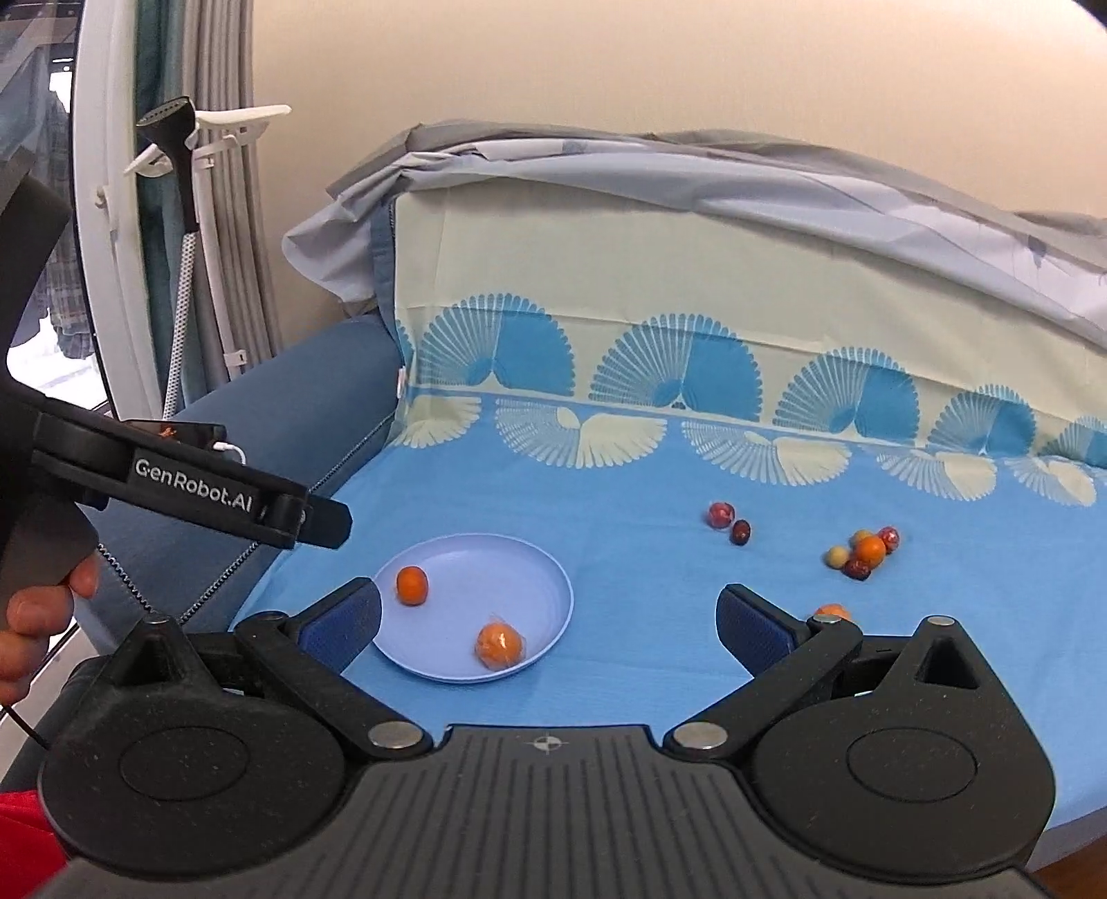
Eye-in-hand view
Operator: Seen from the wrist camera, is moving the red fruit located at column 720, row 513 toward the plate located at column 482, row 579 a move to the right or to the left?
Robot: left
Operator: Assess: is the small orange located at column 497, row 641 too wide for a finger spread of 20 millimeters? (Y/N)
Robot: Y
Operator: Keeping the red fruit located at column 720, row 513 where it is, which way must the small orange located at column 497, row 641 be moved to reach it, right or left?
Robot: right
